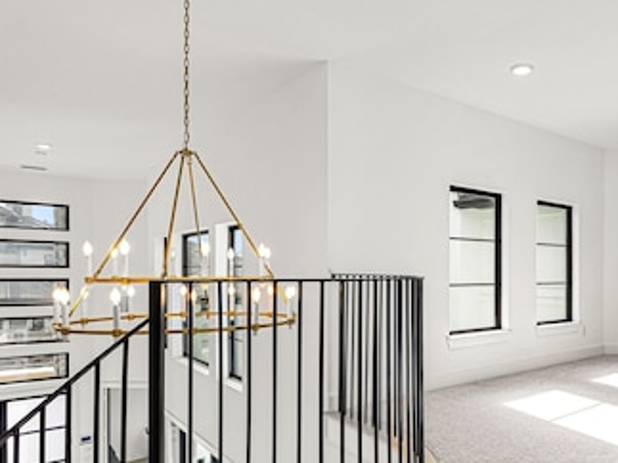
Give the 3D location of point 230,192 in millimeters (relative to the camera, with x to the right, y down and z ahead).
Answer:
(-735, -377, 6007)

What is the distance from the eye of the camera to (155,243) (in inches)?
347

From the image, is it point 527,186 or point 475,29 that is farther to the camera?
point 527,186

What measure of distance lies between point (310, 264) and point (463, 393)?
69.4 inches

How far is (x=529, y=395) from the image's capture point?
14.4 feet

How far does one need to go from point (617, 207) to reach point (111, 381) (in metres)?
9.07

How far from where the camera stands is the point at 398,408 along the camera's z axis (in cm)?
292

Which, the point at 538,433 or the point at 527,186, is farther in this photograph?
the point at 527,186

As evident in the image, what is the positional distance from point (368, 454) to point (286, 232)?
204 centimetres

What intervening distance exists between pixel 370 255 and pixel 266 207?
1217mm

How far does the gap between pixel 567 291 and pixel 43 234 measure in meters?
8.42

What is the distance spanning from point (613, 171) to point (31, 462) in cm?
1114

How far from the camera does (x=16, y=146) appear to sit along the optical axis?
7.86 metres

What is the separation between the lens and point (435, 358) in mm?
4767

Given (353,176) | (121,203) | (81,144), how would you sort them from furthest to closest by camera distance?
1. (121,203)
2. (81,144)
3. (353,176)

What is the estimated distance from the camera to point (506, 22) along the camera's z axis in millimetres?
3418

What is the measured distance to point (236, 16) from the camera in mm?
3722

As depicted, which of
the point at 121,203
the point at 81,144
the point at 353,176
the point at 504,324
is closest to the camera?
the point at 353,176

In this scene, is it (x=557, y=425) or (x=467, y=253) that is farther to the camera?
(x=467, y=253)

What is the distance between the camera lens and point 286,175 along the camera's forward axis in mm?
4855

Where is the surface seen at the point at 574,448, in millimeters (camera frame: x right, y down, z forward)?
(1626, 1335, 3046)

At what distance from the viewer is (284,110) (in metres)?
4.95

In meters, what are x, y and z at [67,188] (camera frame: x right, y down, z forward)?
(-3.81, -0.65, 10.27)
